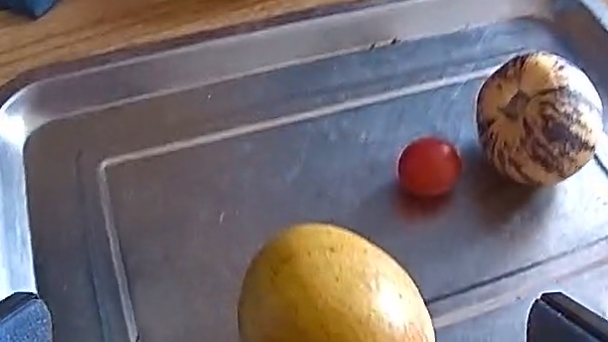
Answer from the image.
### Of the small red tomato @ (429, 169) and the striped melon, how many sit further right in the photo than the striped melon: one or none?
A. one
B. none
B. none

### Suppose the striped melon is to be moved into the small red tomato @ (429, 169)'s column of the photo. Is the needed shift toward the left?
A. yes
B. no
A. yes

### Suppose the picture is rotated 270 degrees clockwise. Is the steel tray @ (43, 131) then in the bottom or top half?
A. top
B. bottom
B. bottom

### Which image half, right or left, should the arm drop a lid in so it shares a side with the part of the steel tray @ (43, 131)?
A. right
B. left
B. left

